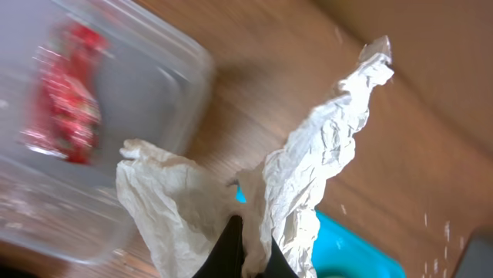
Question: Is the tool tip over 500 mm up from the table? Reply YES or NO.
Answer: NO.

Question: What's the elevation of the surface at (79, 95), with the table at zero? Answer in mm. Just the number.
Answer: 31

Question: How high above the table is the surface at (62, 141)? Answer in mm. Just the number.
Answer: 30

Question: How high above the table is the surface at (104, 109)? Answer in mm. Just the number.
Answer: 0

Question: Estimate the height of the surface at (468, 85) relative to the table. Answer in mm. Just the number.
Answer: 17

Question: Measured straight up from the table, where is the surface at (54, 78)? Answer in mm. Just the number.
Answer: 25

